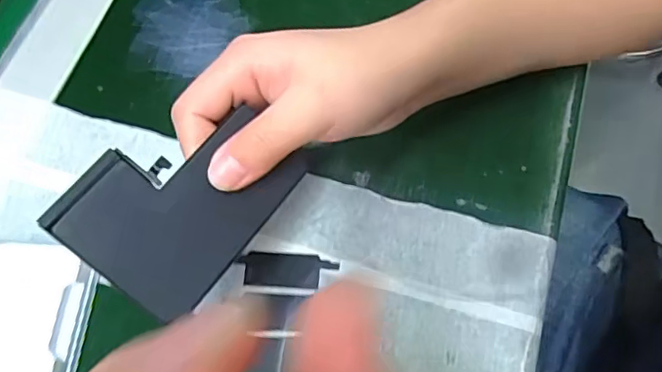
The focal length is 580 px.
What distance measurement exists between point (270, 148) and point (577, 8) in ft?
0.550

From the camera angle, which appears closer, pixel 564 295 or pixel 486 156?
pixel 486 156

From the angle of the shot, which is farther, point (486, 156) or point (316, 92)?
point (486, 156)

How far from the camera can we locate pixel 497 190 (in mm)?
314

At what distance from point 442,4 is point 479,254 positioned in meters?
0.126

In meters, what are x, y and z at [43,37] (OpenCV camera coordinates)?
(-0.183, -0.095, 0.369)

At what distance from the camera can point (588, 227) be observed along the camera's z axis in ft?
1.756

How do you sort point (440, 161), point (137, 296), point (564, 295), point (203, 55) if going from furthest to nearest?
point (564, 295) > point (203, 55) > point (440, 161) > point (137, 296)

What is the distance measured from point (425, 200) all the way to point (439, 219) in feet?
0.043

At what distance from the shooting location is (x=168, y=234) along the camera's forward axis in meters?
0.232

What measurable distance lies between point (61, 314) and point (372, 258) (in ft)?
0.505

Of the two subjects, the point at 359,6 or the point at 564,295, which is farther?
the point at 564,295

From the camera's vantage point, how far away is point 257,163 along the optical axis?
233 mm

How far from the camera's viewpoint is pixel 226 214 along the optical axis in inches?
9.43

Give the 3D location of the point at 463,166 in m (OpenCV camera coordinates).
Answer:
(0.073, -0.011, 0.321)

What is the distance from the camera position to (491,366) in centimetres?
27.5

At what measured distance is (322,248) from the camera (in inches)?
12.01

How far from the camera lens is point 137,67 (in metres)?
0.361

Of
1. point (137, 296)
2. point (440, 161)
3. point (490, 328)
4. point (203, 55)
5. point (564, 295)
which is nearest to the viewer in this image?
point (137, 296)

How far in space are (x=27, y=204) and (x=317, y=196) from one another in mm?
163

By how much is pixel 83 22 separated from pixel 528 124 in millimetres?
283

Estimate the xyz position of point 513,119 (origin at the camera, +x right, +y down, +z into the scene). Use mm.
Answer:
(104, -38, 331)

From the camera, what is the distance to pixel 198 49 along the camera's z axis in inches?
14.24
